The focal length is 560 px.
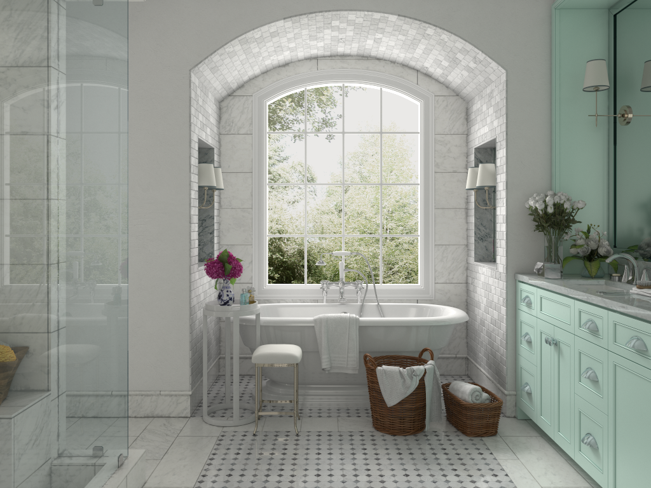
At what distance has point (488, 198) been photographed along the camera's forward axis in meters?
5.38

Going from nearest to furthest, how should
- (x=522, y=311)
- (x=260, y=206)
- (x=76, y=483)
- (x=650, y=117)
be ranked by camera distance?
(x=76, y=483)
(x=650, y=117)
(x=522, y=311)
(x=260, y=206)

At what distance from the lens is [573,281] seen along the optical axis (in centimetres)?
400

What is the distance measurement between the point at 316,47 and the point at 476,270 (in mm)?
2596

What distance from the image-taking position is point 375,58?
5.66m

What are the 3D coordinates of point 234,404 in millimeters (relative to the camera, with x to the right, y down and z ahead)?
(-685, 1394, 4261)

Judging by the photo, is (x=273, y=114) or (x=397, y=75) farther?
(x=273, y=114)

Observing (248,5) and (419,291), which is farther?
(419,291)

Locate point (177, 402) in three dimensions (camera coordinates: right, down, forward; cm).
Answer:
(-117, 144, 446)

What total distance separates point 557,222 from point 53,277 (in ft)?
11.3

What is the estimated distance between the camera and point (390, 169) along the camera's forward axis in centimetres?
1076

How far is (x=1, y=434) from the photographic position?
1.98 m

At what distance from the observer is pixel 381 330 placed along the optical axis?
4.62 metres

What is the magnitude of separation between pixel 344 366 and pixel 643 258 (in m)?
2.32

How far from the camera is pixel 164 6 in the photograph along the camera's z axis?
446 centimetres

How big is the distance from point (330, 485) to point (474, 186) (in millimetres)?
2935

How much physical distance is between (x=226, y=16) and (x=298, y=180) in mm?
6372

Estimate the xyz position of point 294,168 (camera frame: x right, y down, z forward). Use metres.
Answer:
(-0.60, -1.00, 10.77)

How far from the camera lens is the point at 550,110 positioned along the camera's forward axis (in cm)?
446

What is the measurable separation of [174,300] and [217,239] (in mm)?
1195

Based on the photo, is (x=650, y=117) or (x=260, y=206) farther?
(x=260, y=206)

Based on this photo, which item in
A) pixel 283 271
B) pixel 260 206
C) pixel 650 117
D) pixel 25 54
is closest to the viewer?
pixel 25 54

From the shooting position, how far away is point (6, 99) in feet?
6.61
